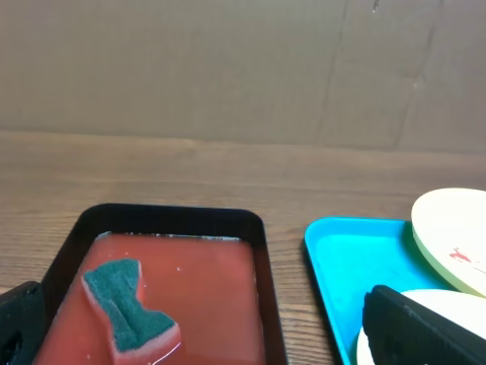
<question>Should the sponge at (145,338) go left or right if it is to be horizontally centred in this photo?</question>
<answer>right</answer>
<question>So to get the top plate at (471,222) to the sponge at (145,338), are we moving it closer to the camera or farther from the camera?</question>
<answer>closer</answer>
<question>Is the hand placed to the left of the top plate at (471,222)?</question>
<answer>yes</answer>
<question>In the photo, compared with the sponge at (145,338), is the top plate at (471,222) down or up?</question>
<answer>up</answer>
